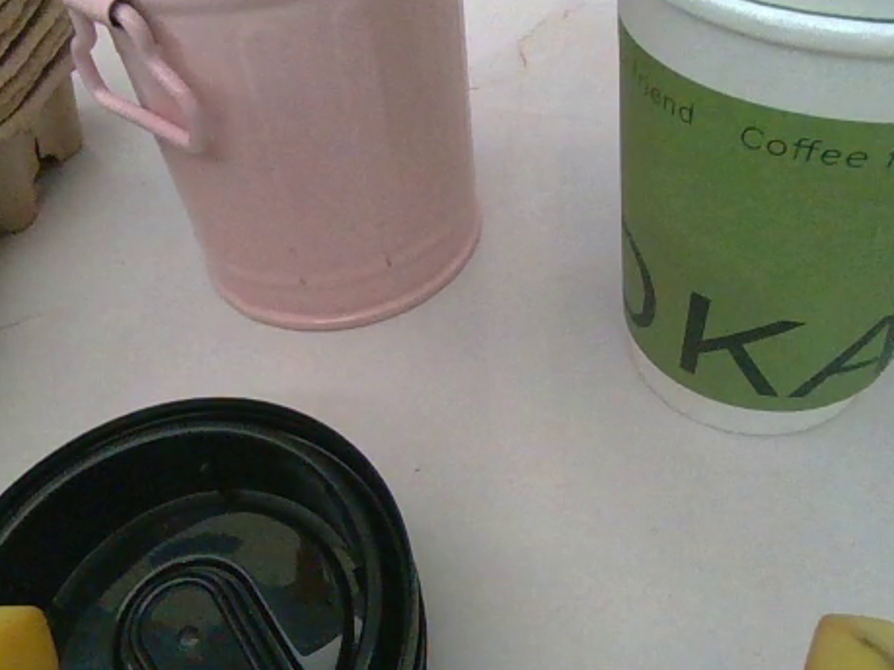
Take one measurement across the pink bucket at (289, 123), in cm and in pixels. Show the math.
True size ≈ 8.7 cm
Opposite edges: (132, 121), (467, 113)
Size in the image = √((467 − 132)² + (121 − 113)²) = 335 px
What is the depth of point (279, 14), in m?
0.155
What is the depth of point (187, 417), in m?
0.158
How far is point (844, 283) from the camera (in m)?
0.140
